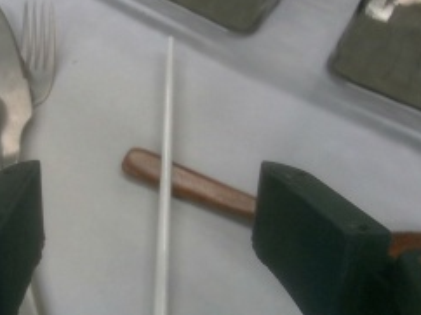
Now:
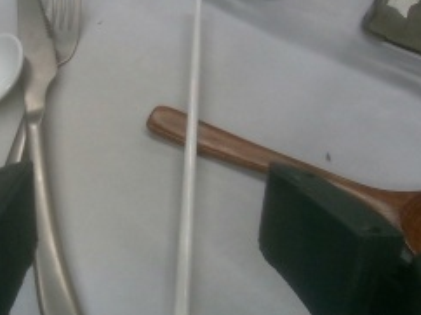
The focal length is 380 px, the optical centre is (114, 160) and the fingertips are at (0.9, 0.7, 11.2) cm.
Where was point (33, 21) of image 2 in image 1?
[8, 61]
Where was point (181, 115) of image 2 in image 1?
[156, 157]
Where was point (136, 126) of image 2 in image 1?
[111, 168]
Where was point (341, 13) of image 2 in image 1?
[308, 53]
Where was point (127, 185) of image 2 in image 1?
[104, 228]
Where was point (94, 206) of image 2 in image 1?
[71, 250]
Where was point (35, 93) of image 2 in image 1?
[11, 134]
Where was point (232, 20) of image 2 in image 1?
[203, 59]
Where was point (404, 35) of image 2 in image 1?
[366, 76]
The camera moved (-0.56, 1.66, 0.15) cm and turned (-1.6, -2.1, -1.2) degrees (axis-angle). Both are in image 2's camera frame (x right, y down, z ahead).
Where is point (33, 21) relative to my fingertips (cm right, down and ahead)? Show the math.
Match in image 1: (8, 61)
Lens distortion: small
Without the rotation = (8, 61) rotated by (1.6, 2.1, 1.2) degrees = (24, 49)
Shift in y = 49 − 21 = 28 px
Pixels from centre = 49 − 160 = -111 px
Depth = (focal length × move down − pixels from centre × move ahead) / shift = (380 × 1.66 − (-111) × 0.15) / 28 = (630.8 − (-16.65)) / 28 = 647.45 / 28 = 23.1 cm
Right of the camera = (x − centre x) × depth / focal length = (33 − 114) × 23.1 / 380 = -4.9 cm
Down from the camera = (y − centre y) × depth / focal length = (21 − 160) × 23.1 / 380 = -8.4 cm
From the fingertips = (right, down, depth) − fingertips = (-4.9, -8.4, 23.1) − (0.9, 0.7, 11.2) = (-5.8, -9.1, 11.9) cm
Between the fingers? no
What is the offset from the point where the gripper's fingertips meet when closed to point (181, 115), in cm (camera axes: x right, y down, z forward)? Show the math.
Match in image 1: (156, 157)
Lens distortion: small
Without the rotation = (156, 157) rotated by (1.6, 2.1, 1.2) degrees = (170, 147)
Shift in y = 147 − 115 = 32 px
Pixels from centre = 147 − 160 = -13 px
Depth = (focal length × move down − pixels from centre × move ahead) / shift = (380 × 1.66 − (-13) × 0.15) / 32 = (630.8 − (-1.95)) / 32 = 632.75 / 32 = 19.8 cm
Right of the camera = (x − centre x) × depth / focal length = (181 − 114) × 19.8 / 380 = 3.5 cm
Down from the camera = (y − centre y) × depth / focal length = (115 − 160) × 19.8 / 380 = -2.3 cm
From the fingertips = (right, down, depth) − fingertips = (3.5, -2.3, 19.8) − (0.9, 0.7, 11.2) = (2.6, -3.0, 8.6) cm
Between the fingers? no
